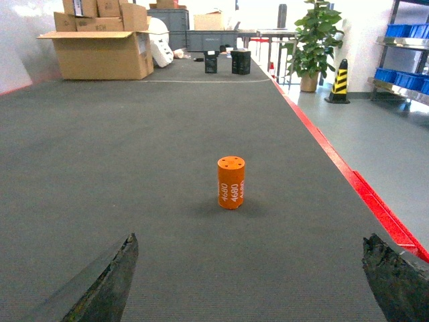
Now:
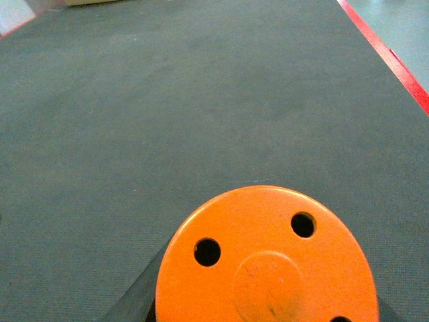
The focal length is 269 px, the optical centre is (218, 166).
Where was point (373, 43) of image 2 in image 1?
[306, 125]
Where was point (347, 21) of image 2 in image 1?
[289, 109]
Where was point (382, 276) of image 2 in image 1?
[296, 257]
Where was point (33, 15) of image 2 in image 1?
[31, 83]
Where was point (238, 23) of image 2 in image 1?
[208, 103]
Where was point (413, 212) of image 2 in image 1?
[321, 222]
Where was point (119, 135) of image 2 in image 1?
[103, 169]
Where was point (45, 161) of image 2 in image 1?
[35, 184]
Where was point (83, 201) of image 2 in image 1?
[67, 211]
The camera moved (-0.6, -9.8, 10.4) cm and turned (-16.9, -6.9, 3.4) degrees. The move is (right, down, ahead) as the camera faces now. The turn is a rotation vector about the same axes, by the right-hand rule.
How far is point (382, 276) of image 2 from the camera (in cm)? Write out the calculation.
Same point in image 1: (296, 257)
Lens distortion: small
With the camera's turn undone = (296, 257) rotated by (16.9, 6.9, -3.4) degrees = (331, 171)
Parallax in y = 171 - 276 = -105 px
Pixels from centre = 171 - 166 = 5 px
Depth = (focal length * move down - pixels from centre * move ahead) / parallax = (269 * (-9.8) - 5 * 10.4) / (-105) = (-2636.2 - 52) / (-105) = -2688.2 / (-105) = 25.6 cm
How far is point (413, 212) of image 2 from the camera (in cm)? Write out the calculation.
Same point in image 1: (321, 222)
Lens distortion: small
With the camera's turn undone = (321, 222) rotated by (16.9, 6.9, -3.4) degrees = (359, 135)
Parallax in y = 135 - 212 = -77 px
Pixels from centre = 135 - 166 = -31 px
Depth = (focal length * move down - pixels from centre * move ahead) / parallax = (269 * (-9.8) - (-31) * 10.4) / (-77) = (-2636.2 - (-322.4)) / (-77) = -2313.8 / (-77) = 30.0 cm
